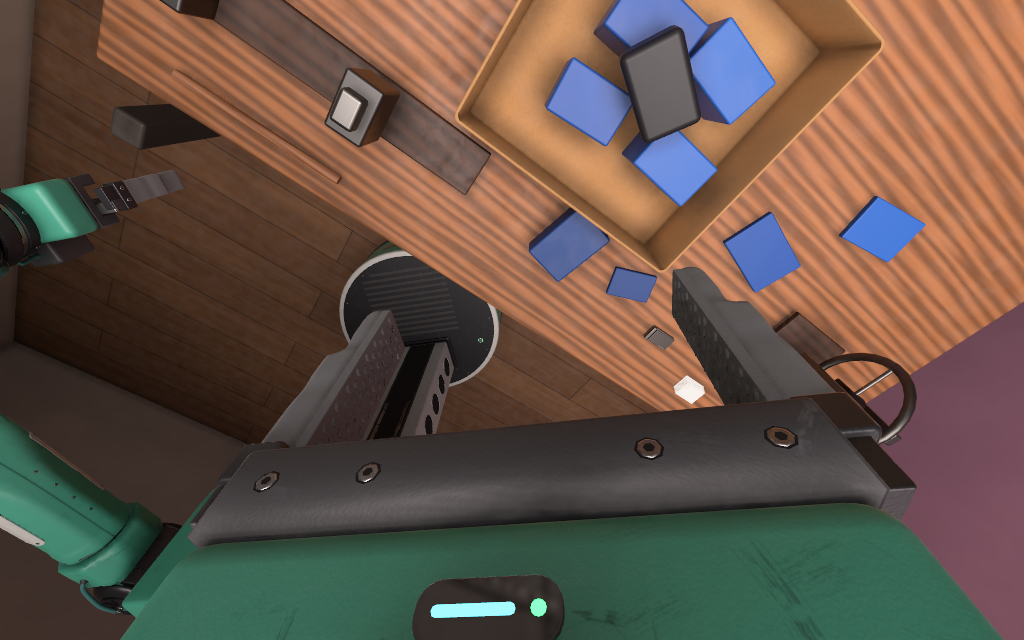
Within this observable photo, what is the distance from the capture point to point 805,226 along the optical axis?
78.3cm

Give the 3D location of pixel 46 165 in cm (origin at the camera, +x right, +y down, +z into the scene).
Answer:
(-171.8, -57.0, 150.6)

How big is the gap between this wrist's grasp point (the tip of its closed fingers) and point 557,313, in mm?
744

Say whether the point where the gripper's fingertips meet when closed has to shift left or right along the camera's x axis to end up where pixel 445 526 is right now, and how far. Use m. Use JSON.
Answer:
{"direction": "left", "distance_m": 0.018}

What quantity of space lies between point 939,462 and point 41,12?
9.771ft

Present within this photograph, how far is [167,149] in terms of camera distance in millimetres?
1458

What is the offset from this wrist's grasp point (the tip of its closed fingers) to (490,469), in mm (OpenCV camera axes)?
(-11, 29, -94)

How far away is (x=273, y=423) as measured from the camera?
2123 millimetres

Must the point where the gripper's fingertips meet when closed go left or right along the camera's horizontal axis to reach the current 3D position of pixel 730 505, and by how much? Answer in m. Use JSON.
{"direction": "right", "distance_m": 0.025}

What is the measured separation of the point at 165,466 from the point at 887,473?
102.27 inches

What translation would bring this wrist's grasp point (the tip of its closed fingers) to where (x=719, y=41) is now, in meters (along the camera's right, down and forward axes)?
(0.273, -0.373, 0.386)

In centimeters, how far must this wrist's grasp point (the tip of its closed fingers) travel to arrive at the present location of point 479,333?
131.2

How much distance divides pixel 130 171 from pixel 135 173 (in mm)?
17

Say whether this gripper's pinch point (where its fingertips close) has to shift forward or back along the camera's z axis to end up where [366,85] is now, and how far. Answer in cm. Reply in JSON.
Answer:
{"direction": "forward", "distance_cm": 41.3}

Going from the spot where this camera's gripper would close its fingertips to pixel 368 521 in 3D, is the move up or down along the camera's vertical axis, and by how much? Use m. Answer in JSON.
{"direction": "down", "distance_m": 0.036}

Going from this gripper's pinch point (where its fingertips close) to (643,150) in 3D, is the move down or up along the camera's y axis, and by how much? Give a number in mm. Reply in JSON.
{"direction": "up", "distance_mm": 258}

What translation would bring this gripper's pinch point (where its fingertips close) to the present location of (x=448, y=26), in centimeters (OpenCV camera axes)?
(-10.8, -46.4, 48.6)

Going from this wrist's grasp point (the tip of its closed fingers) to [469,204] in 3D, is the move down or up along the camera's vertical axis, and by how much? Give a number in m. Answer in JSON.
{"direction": "up", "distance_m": 0.220}

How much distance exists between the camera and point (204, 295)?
1755 millimetres

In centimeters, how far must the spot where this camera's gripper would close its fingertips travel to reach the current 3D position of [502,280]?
70.9
